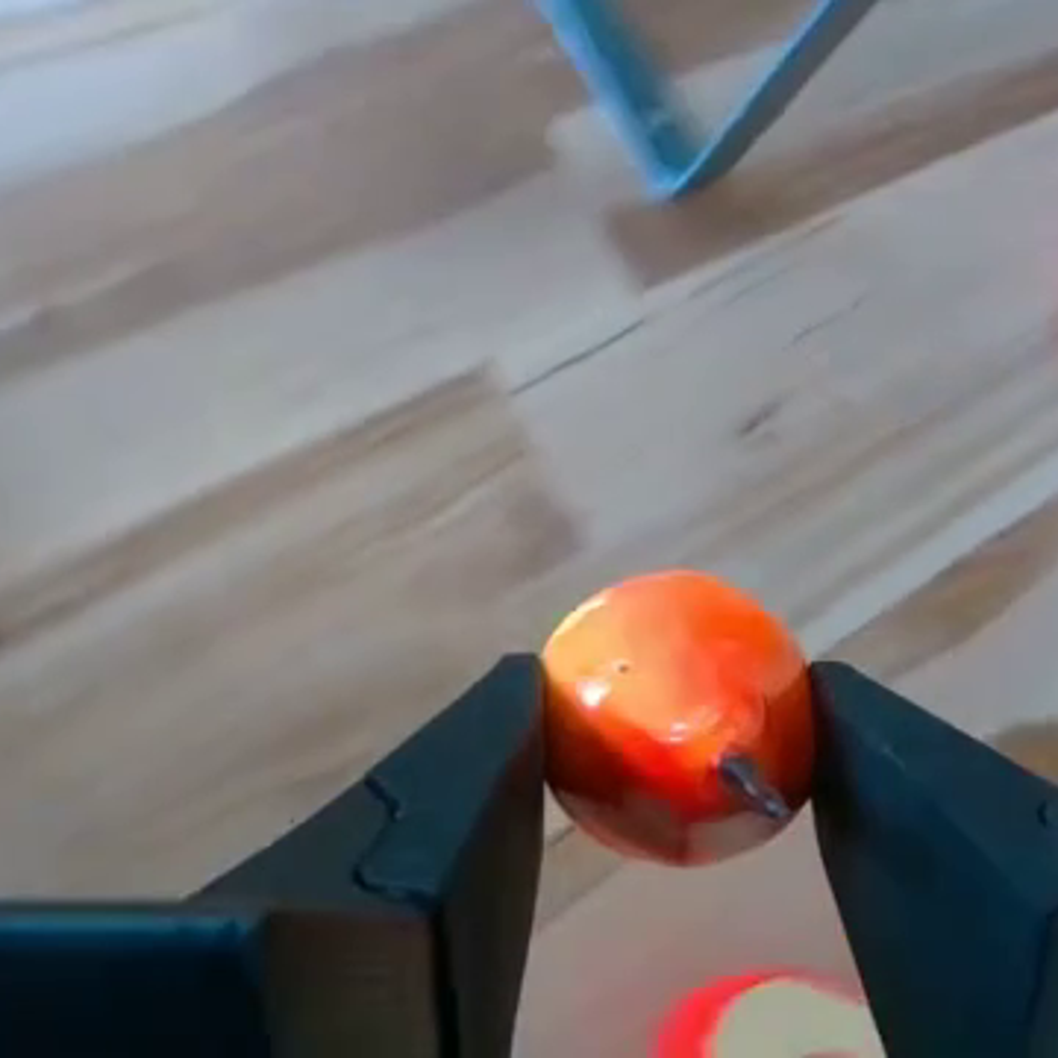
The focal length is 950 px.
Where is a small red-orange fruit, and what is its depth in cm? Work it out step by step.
Pixel: (671, 715)
Edge pixels: (674, 571), (685, 864)
Apparent size = sqrt((685 - 674)**2 + (864 - 571)**2) = 293 px
Real size ~ 3.0 cm
Distance from the camera = focal length * real size / apparent size = 950 * 3.0 / 293 = 9.7 cm
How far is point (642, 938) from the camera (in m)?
0.183
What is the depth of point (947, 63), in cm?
25.0
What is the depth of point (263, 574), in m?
0.173
